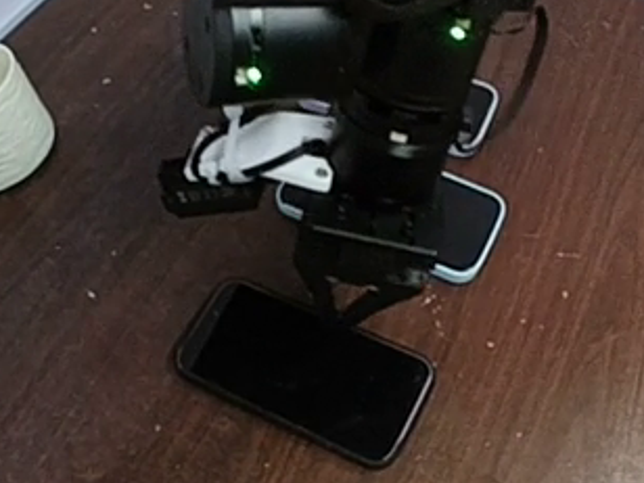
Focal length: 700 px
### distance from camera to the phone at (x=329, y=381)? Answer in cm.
41.3 centimeters

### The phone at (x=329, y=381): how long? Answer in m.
0.153 meters

